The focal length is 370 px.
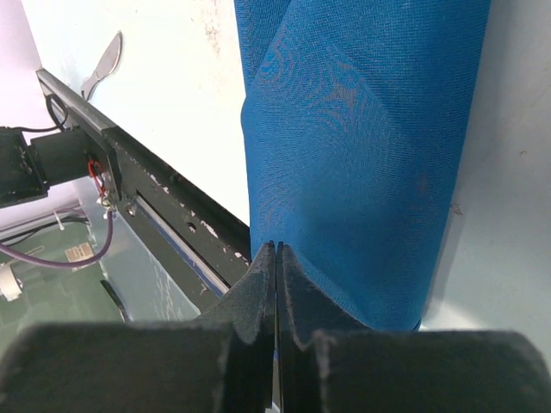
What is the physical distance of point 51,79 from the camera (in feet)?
1.908

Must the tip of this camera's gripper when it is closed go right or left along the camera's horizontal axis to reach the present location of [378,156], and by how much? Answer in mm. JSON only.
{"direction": "right", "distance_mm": 30}

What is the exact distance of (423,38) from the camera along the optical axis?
0.088 meters

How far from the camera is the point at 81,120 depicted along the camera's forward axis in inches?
18.79

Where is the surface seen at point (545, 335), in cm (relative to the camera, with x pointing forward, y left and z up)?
(10.6, -7.9, -3.8)

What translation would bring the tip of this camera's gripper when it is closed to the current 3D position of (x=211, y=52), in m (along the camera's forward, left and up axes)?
(0.047, 0.034, 0.099)

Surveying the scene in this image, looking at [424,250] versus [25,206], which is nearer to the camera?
[424,250]

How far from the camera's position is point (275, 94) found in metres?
0.131

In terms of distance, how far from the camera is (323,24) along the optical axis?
105mm

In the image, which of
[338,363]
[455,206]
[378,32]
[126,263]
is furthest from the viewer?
[126,263]

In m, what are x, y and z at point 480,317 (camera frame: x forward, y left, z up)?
(0.122, -0.068, -0.037)

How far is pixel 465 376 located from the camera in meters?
0.030

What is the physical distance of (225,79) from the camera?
194 millimetres

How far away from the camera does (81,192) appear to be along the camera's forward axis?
2.496ft

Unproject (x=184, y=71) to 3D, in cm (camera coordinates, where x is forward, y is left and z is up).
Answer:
(22.7, 5.6, 8.2)

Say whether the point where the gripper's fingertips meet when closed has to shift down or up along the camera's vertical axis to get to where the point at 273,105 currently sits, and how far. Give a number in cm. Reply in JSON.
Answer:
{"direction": "up", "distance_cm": 5.4}

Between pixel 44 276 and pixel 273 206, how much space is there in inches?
33.56

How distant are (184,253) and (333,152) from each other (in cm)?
25.4

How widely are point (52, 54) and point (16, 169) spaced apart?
7.54 inches

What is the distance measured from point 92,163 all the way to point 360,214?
444mm

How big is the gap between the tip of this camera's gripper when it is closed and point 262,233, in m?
0.026

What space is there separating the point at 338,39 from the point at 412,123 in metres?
0.032

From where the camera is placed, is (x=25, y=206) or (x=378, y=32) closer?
(x=378, y=32)

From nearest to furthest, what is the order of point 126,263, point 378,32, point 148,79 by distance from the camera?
point 378,32
point 148,79
point 126,263

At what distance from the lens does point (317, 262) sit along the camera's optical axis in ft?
0.497

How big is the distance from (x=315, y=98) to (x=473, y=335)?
0.098 meters

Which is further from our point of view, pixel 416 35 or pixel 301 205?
pixel 301 205
